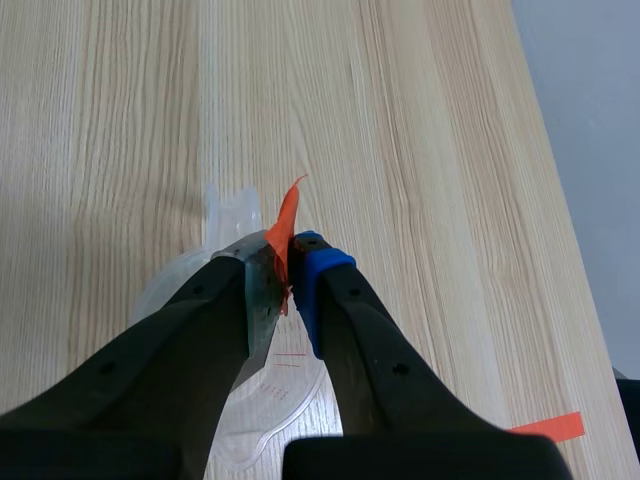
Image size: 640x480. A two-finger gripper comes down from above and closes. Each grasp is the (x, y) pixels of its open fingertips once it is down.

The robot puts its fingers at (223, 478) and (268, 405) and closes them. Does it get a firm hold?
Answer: Yes

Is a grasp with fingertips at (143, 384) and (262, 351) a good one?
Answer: No

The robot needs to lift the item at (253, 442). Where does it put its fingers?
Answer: [[236, 408], [252, 474]]

